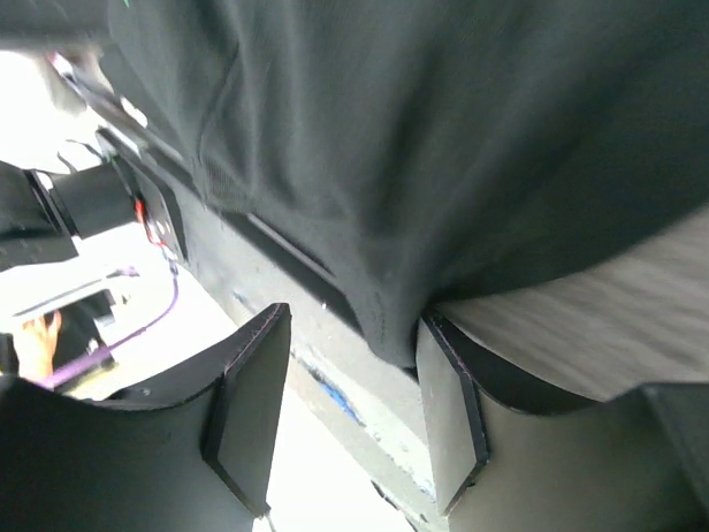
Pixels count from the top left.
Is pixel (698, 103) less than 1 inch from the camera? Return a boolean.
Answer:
False
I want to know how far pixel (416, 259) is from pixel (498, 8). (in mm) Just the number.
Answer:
70
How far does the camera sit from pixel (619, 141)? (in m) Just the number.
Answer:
0.077
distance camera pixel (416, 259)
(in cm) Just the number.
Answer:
12.9
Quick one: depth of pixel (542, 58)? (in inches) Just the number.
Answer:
2.9
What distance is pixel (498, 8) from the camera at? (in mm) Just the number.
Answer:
72
